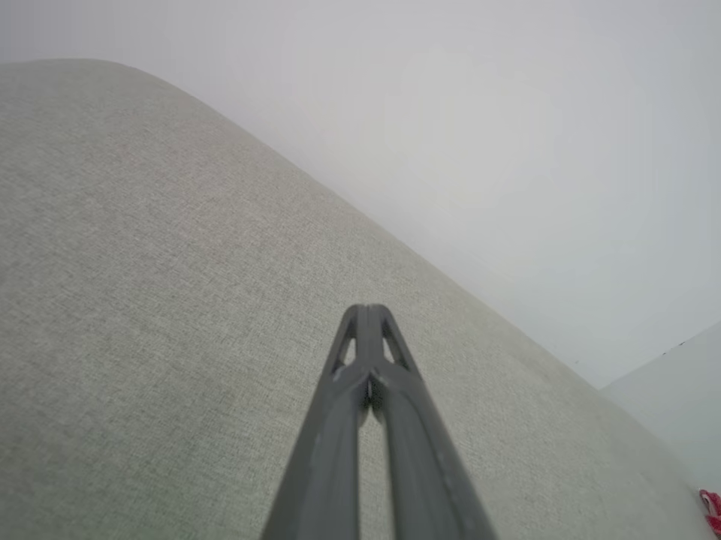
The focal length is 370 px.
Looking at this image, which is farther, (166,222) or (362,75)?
(362,75)

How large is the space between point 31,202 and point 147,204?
6.0 centimetres

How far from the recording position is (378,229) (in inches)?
16.69

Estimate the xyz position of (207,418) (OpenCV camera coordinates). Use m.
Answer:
(-0.071, 0.070, 0.174)

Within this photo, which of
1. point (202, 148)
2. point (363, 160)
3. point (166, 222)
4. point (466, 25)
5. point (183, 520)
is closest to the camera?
point (183, 520)

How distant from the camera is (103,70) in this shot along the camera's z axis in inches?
13.49

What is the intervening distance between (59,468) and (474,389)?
265mm

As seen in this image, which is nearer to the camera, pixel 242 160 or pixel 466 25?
pixel 242 160

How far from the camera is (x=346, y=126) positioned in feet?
1.776

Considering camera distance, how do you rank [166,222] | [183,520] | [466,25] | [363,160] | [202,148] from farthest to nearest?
[363,160] > [466,25] > [202,148] > [166,222] > [183,520]

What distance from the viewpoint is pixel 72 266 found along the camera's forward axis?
0.607 feet

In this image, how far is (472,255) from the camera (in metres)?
0.644

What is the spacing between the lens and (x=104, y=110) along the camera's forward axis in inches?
11.57

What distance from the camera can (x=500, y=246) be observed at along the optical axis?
63.0 centimetres

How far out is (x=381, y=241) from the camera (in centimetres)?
40.3

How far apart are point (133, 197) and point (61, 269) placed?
76mm

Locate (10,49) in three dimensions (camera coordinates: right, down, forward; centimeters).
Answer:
(-52.2, -32.8, 51.7)

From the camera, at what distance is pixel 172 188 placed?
268 mm

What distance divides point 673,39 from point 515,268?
386 millimetres

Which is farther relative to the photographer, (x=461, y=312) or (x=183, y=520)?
(x=461, y=312)

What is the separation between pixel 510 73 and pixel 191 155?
422 millimetres

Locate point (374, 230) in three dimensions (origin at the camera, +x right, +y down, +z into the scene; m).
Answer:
(0.015, -0.045, 0.415)

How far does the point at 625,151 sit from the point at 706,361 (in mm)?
497
